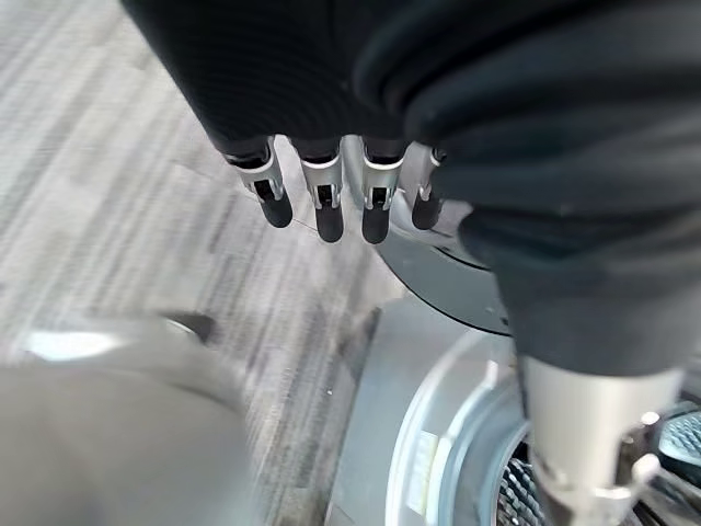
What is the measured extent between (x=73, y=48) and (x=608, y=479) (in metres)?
0.809

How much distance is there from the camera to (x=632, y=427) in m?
0.063

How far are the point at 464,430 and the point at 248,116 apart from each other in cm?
39.3

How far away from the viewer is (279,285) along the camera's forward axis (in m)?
0.610

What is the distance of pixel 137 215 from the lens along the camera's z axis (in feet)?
1.800

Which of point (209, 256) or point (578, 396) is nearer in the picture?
point (578, 396)

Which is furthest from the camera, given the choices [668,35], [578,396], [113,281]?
[113,281]

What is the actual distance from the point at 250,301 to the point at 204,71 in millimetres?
545

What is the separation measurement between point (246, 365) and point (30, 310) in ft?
0.992

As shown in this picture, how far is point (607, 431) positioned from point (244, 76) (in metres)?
0.098

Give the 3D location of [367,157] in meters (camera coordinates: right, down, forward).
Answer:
(0.004, -0.050, 0.136)

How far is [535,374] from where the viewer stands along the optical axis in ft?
0.228

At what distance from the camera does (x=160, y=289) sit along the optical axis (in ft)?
1.777

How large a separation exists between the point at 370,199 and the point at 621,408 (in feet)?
0.420

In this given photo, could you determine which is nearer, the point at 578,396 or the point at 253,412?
the point at 578,396

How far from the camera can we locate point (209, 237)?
580mm

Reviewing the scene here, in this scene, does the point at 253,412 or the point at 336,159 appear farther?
the point at 253,412

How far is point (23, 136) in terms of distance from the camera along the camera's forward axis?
0.510 meters

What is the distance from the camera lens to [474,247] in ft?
0.224

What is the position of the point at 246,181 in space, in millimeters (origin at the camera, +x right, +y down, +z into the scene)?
(-45, -42, 141)

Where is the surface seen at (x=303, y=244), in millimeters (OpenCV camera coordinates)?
(-100, -71, 636)

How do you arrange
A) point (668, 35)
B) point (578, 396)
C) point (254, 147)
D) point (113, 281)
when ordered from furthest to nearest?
point (113, 281)
point (254, 147)
point (578, 396)
point (668, 35)

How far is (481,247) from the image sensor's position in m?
0.066
